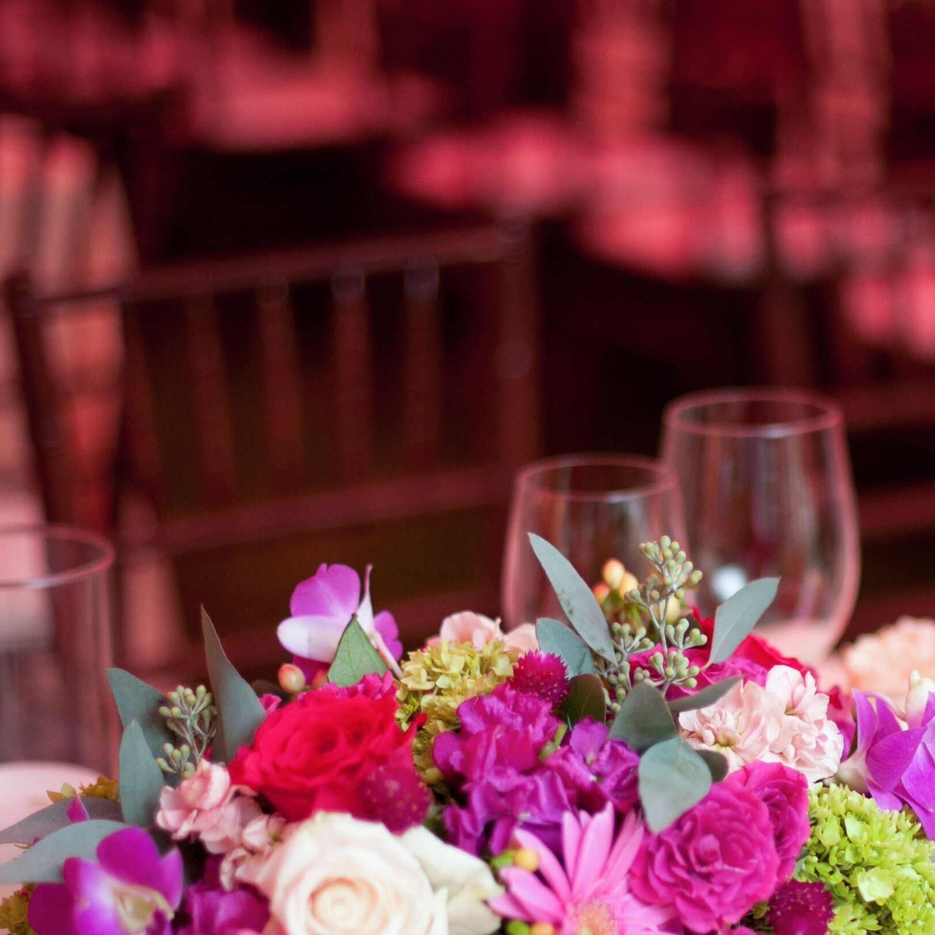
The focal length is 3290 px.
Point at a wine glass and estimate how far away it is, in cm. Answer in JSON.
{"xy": [770, 508], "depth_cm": 134.7}
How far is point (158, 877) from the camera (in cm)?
95.1
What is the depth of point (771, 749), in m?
1.017
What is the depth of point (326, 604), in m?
1.065
